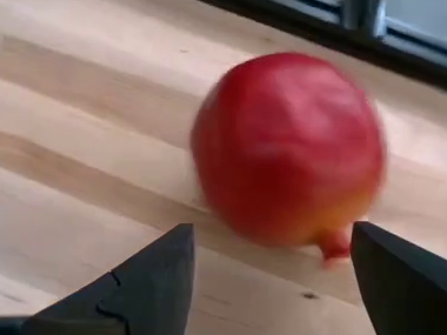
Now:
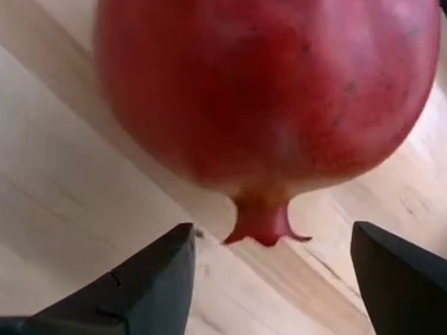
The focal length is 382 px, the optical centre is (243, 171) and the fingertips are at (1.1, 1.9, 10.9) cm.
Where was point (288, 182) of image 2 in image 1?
[338, 211]
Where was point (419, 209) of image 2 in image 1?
out of view
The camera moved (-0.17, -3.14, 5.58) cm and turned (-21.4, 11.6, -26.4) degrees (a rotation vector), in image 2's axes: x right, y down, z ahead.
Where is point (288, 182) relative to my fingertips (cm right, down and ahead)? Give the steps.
In image 1: (338, 211)
Lens distortion: small
Without the rotation = (338, 211) rotated by (21.4, -11.6, 26.4) degrees = (267, 92)
Disparity in y = 92 - 182 = -90 px
Pixels from centre = 92 - 171 = -79 px
Depth = (focal length · move down - pixels from centre · move ahead) / disparity = (382 · (-3.14) - (-79) · 5.58) / (-90) = (-1199.48 - (-440.82)) / (-90) = -758.66 / (-90) = 8.4 cm
Right of the camera = (x - centre x) · depth / focal length = (288 - 243) · 8.4 / 382 = 1.0 cm
Down from the camera = (y - centre y) · depth / focal length = (182 - 171) · 8.4 / 382 = 0.2 cm
Offset = (right, down, depth) - fingertips = (1.0, 0.2, 8.4) - (1.1, 1.9, 10.9) = (-0.1, -1.7, -2.5) cm
Between the fingers? no
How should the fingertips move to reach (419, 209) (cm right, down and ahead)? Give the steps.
In image 1: out of view, so can't triangulate
Depth by eye ≈ 18.2 cm
Right of the camera = (x - centre x) · depth / focal length = (419 - 243) · 18.2 / 382 = 8.4 cm
Down from the camera = (y - centre y) · depth / focal length = (209 - 171) · 18.2 / 382 = 1.8 cm
Offset = (right, down, depth) - fingertips = (8.4, 1.8, 18.2) - (1.1, 1.9, 10.9) = (7.3, -0.1, 7.3) cm
Between the fingers? no
